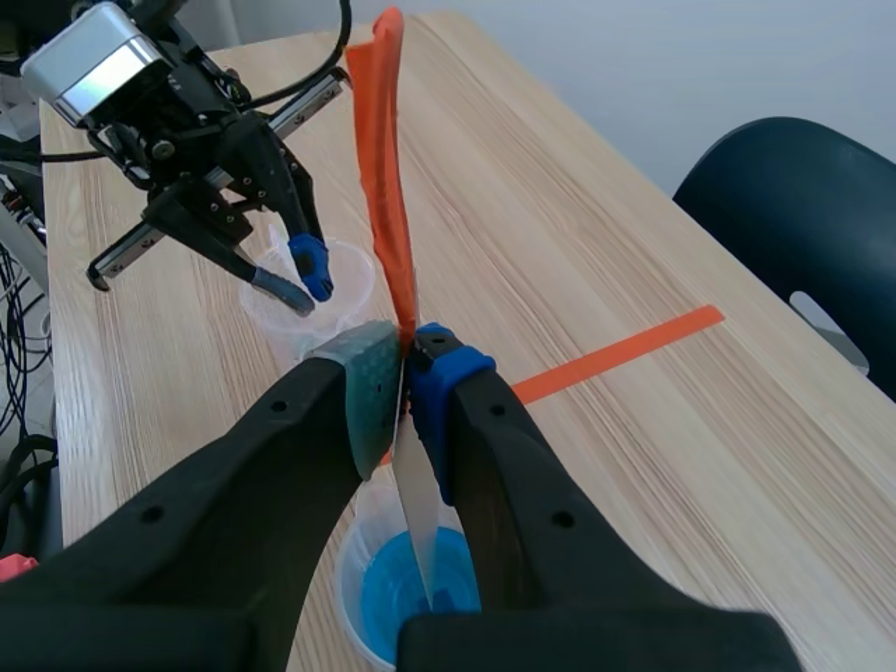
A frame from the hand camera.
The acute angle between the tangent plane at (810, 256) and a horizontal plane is 70 degrees.
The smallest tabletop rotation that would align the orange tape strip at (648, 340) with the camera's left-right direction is 24 degrees.
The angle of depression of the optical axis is 54 degrees.
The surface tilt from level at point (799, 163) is 46 degrees.
